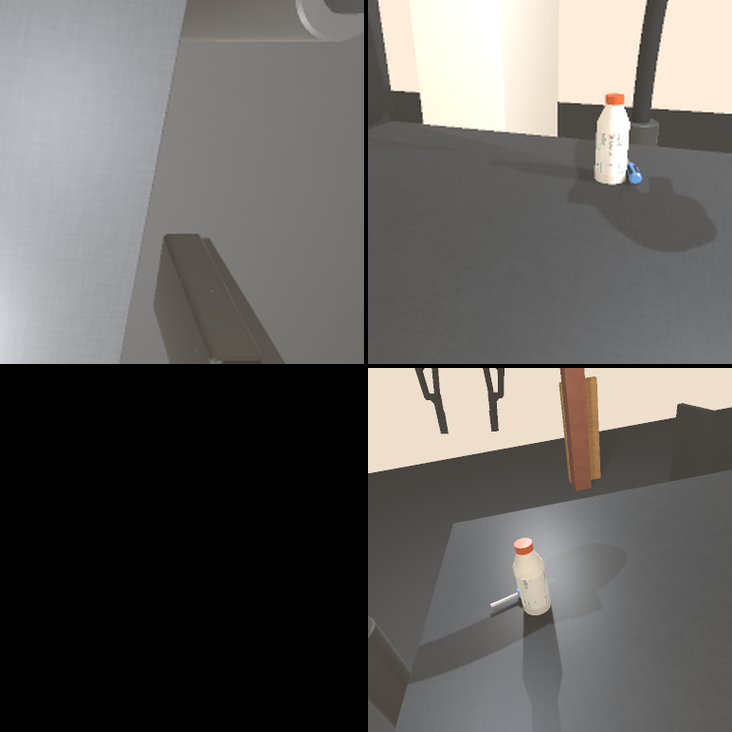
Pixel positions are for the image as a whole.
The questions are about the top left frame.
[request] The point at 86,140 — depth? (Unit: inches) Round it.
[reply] The point at 86,140 sits about 16 inches away.
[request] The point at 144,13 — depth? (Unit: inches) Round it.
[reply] The point at 144,13 sits about 15 inches away.
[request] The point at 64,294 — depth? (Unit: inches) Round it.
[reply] The point at 64,294 sits about 17 inches away.
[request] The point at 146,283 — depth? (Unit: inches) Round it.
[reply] The point at 146,283 sits about 57 inches away.
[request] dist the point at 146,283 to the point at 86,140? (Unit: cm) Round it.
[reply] 110 centimetres
